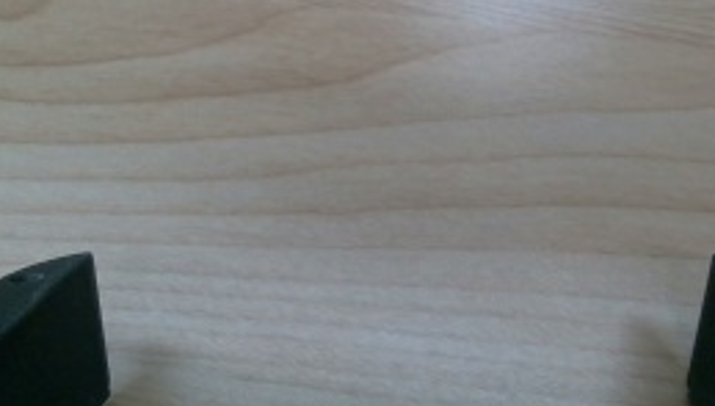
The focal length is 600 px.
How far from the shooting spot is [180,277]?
0.107 metres

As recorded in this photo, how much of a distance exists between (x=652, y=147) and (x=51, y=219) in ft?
0.387

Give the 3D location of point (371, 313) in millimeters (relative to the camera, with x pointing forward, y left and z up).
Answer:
(103, -2, -19)

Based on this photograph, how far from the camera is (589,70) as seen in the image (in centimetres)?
13.0

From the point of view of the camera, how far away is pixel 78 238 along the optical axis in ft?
0.364

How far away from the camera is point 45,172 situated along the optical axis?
11.8cm

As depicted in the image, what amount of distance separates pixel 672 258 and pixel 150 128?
0.103 meters

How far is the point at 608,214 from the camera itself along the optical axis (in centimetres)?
11.3

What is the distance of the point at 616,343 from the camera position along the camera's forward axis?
3.94 inches

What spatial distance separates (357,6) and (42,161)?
0.076 m

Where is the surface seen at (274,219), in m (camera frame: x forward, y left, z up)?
(0.113, 0.016, -0.003)

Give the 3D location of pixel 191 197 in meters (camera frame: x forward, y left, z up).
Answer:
(0.115, 0.032, 0.001)

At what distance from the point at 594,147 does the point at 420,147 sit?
0.034 metres

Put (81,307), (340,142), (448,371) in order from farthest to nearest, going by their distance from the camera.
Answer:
1. (340,142)
2. (448,371)
3. (81,307)

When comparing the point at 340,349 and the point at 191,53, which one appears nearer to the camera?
the point at 340,349

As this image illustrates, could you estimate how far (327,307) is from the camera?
0.104 metres

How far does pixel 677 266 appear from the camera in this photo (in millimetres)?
107

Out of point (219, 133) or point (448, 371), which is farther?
point (219, 133)

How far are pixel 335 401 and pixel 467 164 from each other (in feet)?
0.171

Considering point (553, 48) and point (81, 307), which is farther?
point (553, 48)

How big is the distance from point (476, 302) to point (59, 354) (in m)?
0.066

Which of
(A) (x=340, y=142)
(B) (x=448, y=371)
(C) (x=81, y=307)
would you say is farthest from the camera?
(A) (x=340, y=142)

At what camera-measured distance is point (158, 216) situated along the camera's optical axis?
11.3 centimetres
